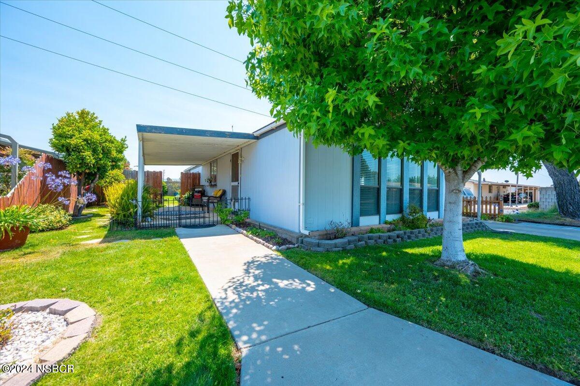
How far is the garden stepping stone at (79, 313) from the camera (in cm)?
247.9
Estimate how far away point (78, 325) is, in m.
2.242
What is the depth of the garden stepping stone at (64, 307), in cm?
259.8
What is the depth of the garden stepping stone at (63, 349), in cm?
193.8
